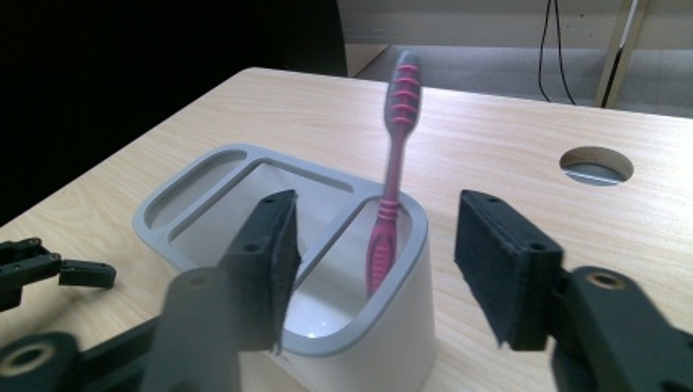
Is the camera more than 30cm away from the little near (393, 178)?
No
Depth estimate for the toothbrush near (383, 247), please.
That's 14.5cm.
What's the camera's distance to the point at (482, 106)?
The point at (482, 106) sits about 38.1cm away.
